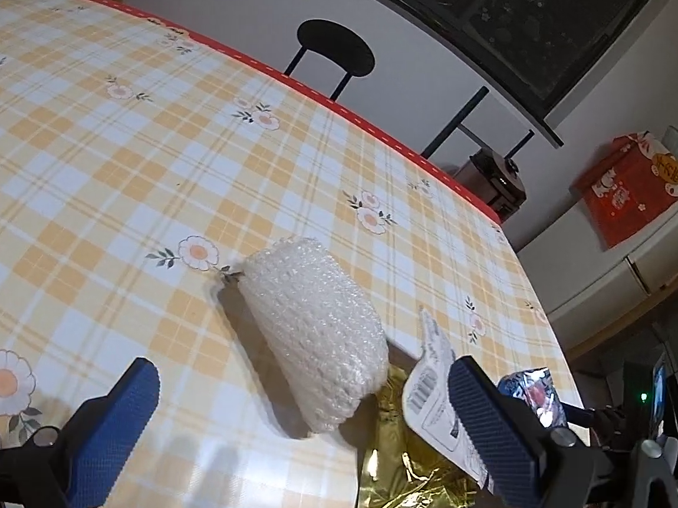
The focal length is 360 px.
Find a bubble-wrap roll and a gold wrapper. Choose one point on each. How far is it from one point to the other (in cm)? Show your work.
Bubble-wrap roll: at (316, 318), depth ≈ 21.3 cm
Gold wrapper: at (408, 485), depth ≈ 20.4 cm
Gap in the image plane ≈ 13.4 cm
Depth gap = 21.3 - 20.4 = 0.9 cm
Total distance = √(gap in the image plane² + depth gap²) = √(13.4² + 0.9²) = 13.4 cm
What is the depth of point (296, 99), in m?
0.50
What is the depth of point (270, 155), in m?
0.38
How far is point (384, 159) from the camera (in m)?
0.51
